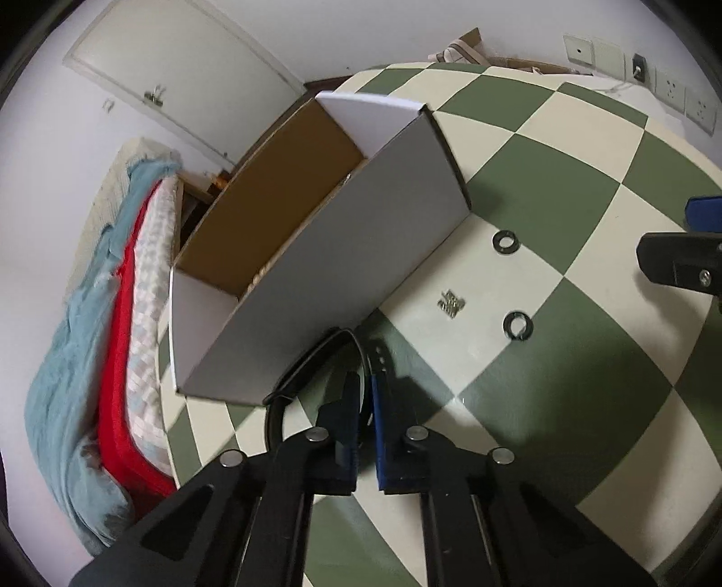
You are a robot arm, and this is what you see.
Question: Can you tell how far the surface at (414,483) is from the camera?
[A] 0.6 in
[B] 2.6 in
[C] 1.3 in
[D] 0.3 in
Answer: [B] 2.6 in

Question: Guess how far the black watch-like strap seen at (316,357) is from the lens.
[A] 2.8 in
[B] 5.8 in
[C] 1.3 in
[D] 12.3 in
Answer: [B] 5.8 in

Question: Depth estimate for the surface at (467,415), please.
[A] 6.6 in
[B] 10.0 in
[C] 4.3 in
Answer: [C] 4.3 in

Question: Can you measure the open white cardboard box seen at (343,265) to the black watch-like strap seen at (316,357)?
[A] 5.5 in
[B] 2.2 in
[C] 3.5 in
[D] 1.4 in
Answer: [B] 2.2 in

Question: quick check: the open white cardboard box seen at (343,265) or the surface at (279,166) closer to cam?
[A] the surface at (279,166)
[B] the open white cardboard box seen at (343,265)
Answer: [B] the open white cardboard box seen at (343,265)

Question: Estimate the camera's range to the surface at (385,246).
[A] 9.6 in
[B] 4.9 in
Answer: [B] 4.9 in

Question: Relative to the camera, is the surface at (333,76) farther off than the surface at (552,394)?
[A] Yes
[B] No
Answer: [A] Yes

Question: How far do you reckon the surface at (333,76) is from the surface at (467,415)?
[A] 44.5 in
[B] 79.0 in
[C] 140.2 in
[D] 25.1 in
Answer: [B] 79.0 in

